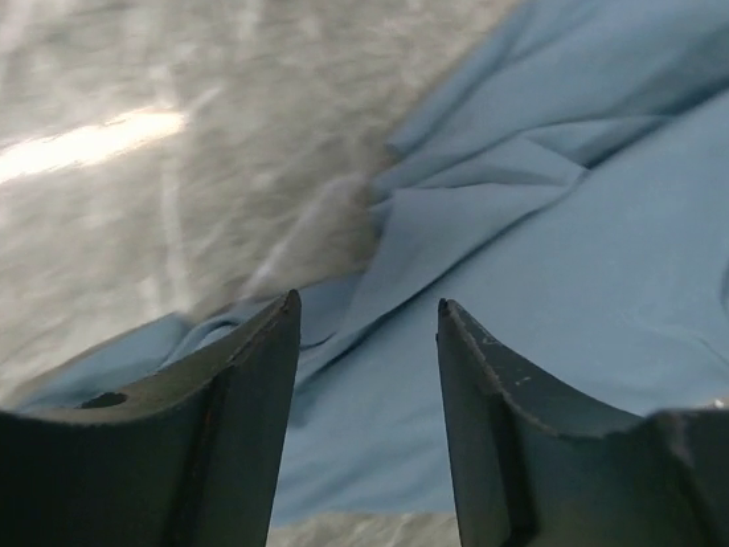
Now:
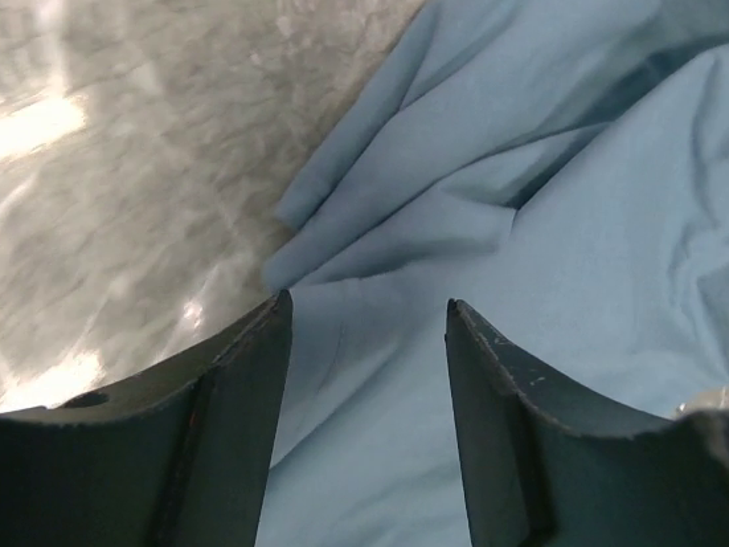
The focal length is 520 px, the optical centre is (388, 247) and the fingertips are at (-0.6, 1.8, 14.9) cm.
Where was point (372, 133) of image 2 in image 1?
[469, 90]
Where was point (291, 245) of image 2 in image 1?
[396, 168]
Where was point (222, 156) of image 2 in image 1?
[353, 93]
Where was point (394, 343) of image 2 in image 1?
[462, 253]
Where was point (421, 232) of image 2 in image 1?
[505, 164]
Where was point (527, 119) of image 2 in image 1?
[599, 100]
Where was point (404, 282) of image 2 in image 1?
[484, 200]
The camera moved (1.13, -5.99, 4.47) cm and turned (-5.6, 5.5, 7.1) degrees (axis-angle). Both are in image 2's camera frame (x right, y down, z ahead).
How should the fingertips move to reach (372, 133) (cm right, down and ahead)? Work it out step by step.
In image 1: (469, 90)
Lens distortion: small
Without the rotation = (469, 90) rotated by (5.6, -5.5, -7.1) degrees = (397, 28)
Disparity in y = 28 - 133 = -105 px
Pixels from centre = 28 - 247 = -219 px
Depth = (focal length · move down - pixels from centre · move ahead) / disparity = (520 · (-5.99) - (-219) · 4.47) / (-105) = (-3114.8 - (-978.93)) / (-105) = -2135.87 / (-105) = 20.3 cm
Right of the camera = (x - centre x) · depth / focal length = (372 - 388) · 20.3 / 520 = -0.6 cm
Down from the camera = (y - centre y) · depth / focal length = (133 - 247) · 20.3 / 520 = -4.5 cm
From the fingertips = (right, down, depth) - fingertips = (-0.6, -4.5, 20.3) - (-0.6, 1.8, 14.9) = (0.0, -6.3, 5.4) cm
Between the fingers? no
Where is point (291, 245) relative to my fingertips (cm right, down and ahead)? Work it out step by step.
In image 1: (396, 168)
Lens distortion: small
Without the rotation = (396, 168) rotated by (5.6, -5.5, -7.1) degrees = (332, 117)
Disparity in y = 117 - 245 = -128 px
Pixels from centre = 117 - 247 = -130 px
Depth = (focal length · move down - pixels from centre · move ahead) / disparity = (520 · (-5.99) - (-130) · 4.47) / (-128) = (-3114.8 - (-581.1)) / (-128) = -2533.7 / (-128) = 19.8 cm
Right of the camera = (x - centre x) · depth / focal length = (291 - 388) · 19.8 / 520 = -3.7 cm
Down from the camera = (y - centre y) · depth / focal length = (245 - 247) · 19.8 / 520 = -0.1 cm
From the fingertips = (right, down, depth) - fingertips = (-3.7, -0.1, 19.8) - (-0.6, 1.8, 14.9) = (-3.1, -1.9, 4.9) cm
Between the fingers? no
